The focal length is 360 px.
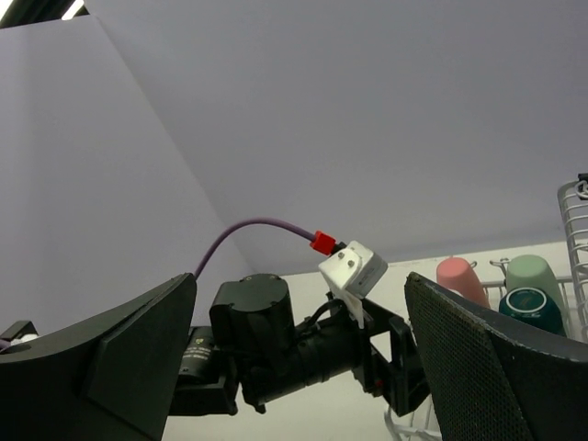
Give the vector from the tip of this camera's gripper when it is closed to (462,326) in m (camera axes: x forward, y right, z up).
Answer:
(-0.057, 0.043, -0.008)

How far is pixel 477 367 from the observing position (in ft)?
0.279

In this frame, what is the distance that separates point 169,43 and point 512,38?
0.792 meters

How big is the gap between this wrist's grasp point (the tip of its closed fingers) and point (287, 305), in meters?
0.170

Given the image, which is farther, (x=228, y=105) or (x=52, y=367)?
(x=228, y=105)

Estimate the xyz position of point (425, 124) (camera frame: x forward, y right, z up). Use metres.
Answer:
(0.778, 0.269, 0.220)

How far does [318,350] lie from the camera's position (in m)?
0.343

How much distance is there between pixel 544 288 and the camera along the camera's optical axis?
516 mm

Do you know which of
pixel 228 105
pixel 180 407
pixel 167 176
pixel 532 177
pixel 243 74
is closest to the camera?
pixel 180 407

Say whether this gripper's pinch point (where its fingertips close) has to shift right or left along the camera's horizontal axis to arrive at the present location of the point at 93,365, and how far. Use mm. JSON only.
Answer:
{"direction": "left", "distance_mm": 43}

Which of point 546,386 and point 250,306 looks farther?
point 250,306

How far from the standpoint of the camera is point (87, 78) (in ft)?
3.077

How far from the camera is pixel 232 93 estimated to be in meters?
0.937

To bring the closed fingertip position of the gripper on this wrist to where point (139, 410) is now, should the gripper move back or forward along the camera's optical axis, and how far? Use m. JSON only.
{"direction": "back", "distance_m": 0.052}

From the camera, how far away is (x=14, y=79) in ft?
2.638

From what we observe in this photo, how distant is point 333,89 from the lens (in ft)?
2.694

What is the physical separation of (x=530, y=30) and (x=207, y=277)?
100.6 cm

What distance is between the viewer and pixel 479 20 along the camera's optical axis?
0.641 metres

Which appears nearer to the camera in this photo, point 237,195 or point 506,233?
point 506,233

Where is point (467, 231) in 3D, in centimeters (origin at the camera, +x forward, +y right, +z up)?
(87.1, 40.1, -1.2)

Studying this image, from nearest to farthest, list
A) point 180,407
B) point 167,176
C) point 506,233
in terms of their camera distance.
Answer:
point 180,407 → point 506,233 → point 167,176

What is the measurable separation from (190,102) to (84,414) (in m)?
1.048

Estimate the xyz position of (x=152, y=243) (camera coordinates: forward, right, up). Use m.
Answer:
(1.012, -0.417, -0.047)

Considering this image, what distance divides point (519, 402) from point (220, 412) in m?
0.316

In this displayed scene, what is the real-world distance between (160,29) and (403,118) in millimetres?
663

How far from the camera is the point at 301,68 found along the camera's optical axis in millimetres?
824

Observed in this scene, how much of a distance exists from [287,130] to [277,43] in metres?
0.203
